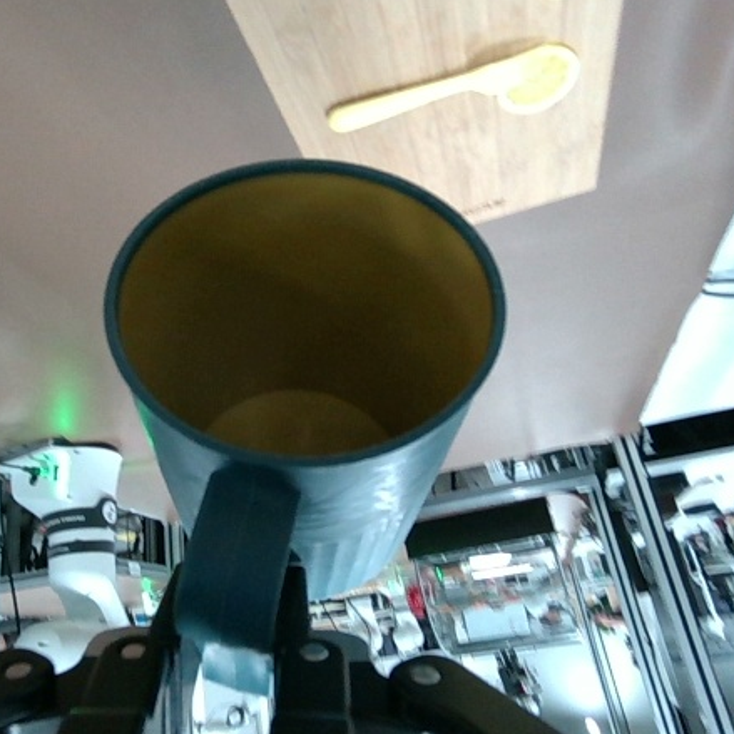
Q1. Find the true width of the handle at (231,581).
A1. 1.8 cm, roughly.

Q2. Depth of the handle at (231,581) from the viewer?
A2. 11.5 cm from the camera.

